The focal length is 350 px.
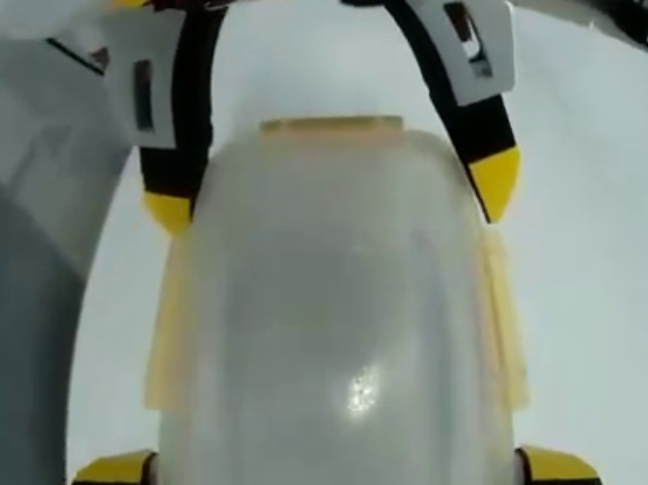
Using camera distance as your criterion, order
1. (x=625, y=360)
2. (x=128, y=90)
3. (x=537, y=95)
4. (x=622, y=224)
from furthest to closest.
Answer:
(x=537, y=95)
(x=622, y=224)
(x=625, y=360)
(x=128, y=90)

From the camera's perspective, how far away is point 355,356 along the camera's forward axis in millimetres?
128

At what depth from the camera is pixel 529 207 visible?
0.698 ft

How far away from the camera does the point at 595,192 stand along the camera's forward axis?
0.219m

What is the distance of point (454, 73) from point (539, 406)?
0.166 m

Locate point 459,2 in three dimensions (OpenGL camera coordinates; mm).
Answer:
(35, 67, -74)

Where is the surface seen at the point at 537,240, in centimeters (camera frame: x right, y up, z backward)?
(13.9, 0.5, -19.9)

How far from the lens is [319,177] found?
16.2 cm

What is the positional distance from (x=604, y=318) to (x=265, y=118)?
11.36 inches

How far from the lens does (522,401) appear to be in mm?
149

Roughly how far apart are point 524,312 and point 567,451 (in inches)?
3.39

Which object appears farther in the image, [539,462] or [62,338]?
[62,338]

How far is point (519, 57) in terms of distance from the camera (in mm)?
327

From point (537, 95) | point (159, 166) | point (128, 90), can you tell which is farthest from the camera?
point (537, 95)

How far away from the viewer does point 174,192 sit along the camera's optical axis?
13.4 centimetres

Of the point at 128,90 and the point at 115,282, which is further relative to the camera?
the point at 115,282

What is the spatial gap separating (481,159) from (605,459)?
184mm

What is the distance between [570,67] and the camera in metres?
0.328

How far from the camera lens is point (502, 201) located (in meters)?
0.126

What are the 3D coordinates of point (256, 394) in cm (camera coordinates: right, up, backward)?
(-2.6, -5.8, -12.3)

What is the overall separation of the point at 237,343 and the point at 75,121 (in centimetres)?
30.6

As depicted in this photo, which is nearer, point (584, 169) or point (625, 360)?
point (625, 360)

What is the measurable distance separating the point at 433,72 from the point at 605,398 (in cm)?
19.9
